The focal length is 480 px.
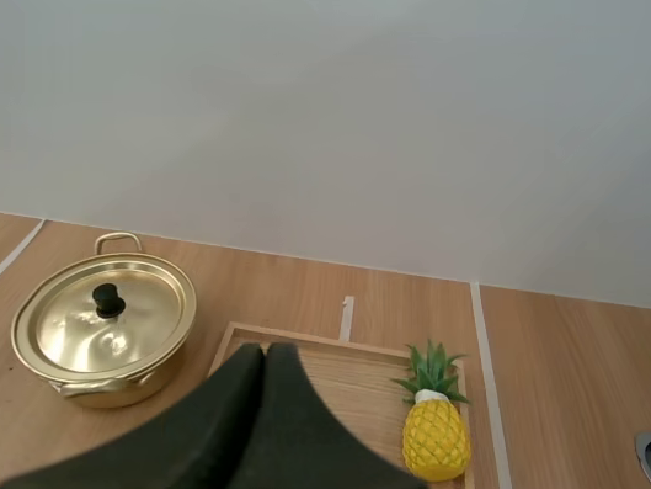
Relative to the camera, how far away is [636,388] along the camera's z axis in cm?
53.4

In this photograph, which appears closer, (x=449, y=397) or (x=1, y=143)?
(x=449, y=397)

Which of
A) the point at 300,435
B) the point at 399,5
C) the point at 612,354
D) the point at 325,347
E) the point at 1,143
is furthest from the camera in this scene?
the point at 1,143

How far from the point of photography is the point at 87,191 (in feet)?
2.095

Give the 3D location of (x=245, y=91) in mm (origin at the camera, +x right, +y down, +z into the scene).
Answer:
(-87, -166, 513)

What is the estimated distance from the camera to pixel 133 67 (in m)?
0.511

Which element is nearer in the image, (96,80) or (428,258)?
(96,80)

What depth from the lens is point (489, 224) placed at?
58.3 centimetres

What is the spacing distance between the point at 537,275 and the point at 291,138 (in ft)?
1.196

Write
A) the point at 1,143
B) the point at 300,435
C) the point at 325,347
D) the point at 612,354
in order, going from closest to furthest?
the point at 300,435
the point at 325,347
the point at 612,354
the point at 1,143

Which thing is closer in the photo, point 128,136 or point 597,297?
point 128,136

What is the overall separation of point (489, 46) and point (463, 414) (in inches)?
14.01

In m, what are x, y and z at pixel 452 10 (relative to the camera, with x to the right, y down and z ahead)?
(0.117, -0.216, 0.433)

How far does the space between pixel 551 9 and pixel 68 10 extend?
47.3 centimetres

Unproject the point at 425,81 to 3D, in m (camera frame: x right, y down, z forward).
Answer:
(0.101, -0.165, 0.480)

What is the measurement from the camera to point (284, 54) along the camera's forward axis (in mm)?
480

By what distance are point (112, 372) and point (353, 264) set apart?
0.340 meters

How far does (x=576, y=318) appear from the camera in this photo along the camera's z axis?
0.610 m

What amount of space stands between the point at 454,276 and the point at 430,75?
28.2 centimetres

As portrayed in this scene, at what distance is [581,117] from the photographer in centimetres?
48.3

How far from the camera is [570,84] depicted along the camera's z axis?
1.518ft

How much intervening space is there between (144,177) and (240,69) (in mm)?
207

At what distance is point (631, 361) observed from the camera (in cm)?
56.2
